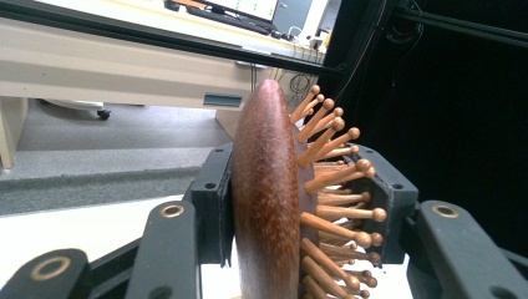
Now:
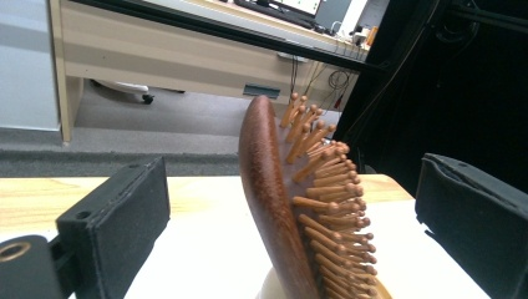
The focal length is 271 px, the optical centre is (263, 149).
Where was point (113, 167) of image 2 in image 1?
[65, 192]
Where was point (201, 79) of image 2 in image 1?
[157, 91]
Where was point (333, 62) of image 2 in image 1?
[292, 68]
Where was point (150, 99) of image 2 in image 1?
[106, 114]
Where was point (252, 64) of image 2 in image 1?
[210, 73]
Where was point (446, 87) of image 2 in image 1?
[400, 86]
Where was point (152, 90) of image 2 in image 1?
[108, 105]
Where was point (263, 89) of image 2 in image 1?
[224, 97]
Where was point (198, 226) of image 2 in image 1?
hidden
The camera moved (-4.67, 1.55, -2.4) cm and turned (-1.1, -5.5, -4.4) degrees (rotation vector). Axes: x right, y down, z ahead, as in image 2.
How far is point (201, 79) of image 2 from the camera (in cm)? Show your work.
In image 1: (157, 91)
Lens distortion: small
Without the rotation = (157, 91) rotated by (1.1, 5.5, 4.4) degrees = (190, 81)
Disparity in x = 190 - 201 = -11 px
Pixels from centre = 190 - 263 = -73 px
Depth = (focal length · move right - pixels from centre · move ahead) / disparity = (271 · (-4.67) - (-73) · (-2.4)) / (-11) = (-1265.57 - 175.2) / (-11) = -1440.77 / (-11) = 131.0 cm
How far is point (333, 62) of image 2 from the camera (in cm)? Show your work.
In image 1: (292, 68)
Lens distortion: small
Without the rotation = (292, 68) rotated by (1.1, 5.5, 4.4) degrees = (325, 64)
Disparity in x = 325 - 333 = -8 px, too small to triangulate
Depth ≈ 111.8 cm
